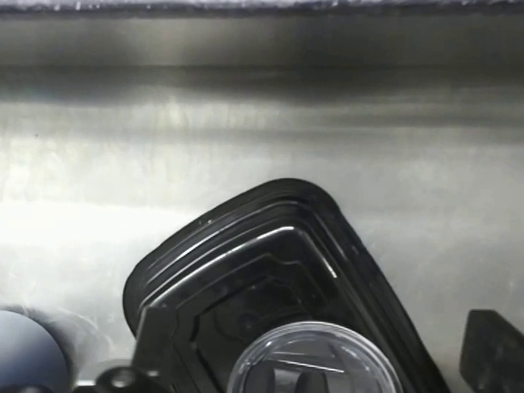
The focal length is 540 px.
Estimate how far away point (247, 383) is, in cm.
29.7
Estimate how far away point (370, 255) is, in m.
0.317
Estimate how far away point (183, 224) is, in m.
0.342
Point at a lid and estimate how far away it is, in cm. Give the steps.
Pixel: (313, 390)
Edges: (228, 387), (399, 380)
Span in the image = √((399 − 228)² + (387 − 380)²) = 171 px
Physical span ≈ 8.9 cm
Depth = focal length × physical span / span in the image = 540 × 8.9 / 171 = 28.1 cm
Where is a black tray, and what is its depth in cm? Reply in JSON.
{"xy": [264, 267], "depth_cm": 29.2}
